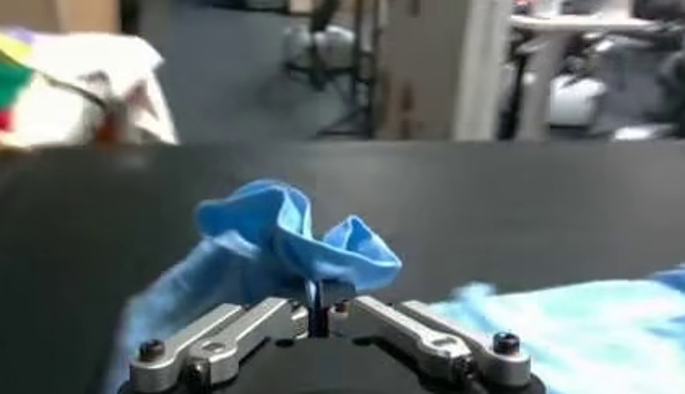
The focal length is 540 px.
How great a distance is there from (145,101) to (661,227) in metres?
0.976

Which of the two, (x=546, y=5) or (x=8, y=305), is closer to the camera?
(x=8, y=305)

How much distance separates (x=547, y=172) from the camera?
0.581 metres

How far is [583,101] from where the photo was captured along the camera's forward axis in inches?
115.08

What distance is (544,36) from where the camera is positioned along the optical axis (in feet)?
4.697

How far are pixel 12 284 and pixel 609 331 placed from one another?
39.7cm

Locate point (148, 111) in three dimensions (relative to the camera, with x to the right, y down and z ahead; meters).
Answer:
(-0.429, -0.189, 1.131)

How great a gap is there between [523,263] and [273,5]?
6.060m

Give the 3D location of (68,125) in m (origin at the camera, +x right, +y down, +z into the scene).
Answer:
(-0.351, -0.091, 0.646)

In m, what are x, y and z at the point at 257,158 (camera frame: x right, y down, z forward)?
(-0.093, -0.042, 0.567)

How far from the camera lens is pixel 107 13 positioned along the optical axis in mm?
2261

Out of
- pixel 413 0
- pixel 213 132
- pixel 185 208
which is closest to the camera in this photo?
pixel 185 208

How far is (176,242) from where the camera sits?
42.3cm

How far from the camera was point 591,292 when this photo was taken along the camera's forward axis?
0.381 metres

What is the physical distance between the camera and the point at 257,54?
165.67 inches

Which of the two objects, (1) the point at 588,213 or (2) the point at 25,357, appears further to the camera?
(1) the point at 588,213

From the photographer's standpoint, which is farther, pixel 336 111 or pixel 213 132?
pixel 336 111

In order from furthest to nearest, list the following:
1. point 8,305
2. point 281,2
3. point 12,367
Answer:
point 281,2, point 8,305, point 12,367

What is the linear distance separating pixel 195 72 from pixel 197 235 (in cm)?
352.9

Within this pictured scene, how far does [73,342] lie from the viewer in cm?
32.2

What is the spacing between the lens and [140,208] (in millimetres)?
463

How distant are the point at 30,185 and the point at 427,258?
375 mm

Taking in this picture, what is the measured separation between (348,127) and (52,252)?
237.5 centimetres
